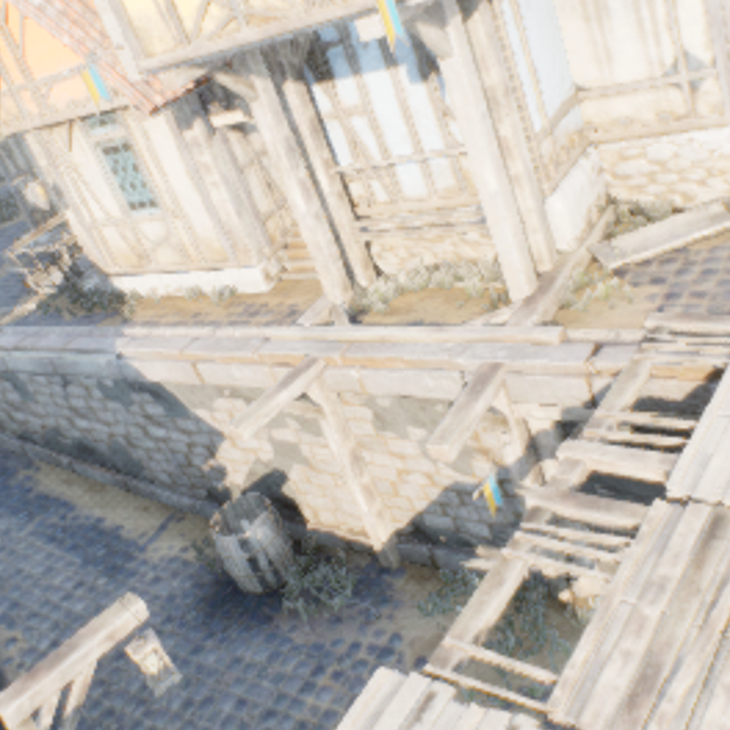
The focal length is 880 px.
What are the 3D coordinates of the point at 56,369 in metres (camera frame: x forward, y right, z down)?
(14.51, -5.17, 0.03)

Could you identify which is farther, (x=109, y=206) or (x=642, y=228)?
(x=109, y=206)

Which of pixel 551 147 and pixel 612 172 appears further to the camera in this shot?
pixel 612 172

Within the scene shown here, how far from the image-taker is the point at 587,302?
10.0m

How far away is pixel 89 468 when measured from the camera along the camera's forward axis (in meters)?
16.0

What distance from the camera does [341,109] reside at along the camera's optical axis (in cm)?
1128

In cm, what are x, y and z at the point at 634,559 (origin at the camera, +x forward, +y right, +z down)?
(653, 189, 136)

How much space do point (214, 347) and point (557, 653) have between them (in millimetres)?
5845

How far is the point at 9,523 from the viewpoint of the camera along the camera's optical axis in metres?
15.7

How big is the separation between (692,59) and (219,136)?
644 centimetres

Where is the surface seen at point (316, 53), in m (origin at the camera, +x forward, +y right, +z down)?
(10.93, -0.64, -3.97)

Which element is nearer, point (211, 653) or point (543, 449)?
point (543, 449)

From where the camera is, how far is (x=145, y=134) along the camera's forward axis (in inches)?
515

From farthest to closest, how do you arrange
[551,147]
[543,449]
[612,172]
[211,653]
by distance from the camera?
[211,653]
[612,172]
[551,147]
[543,449]

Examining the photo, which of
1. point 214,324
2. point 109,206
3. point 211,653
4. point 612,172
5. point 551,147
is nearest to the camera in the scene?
point 551,147

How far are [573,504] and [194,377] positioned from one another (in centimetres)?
674

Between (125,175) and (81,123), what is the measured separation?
1071mm

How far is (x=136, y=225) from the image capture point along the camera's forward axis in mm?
14538

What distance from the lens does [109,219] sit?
14.8 meters

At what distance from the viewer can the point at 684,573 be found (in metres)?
6.35

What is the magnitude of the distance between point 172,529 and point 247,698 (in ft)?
13.2

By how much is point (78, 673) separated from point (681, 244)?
786cm

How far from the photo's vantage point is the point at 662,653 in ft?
19.2
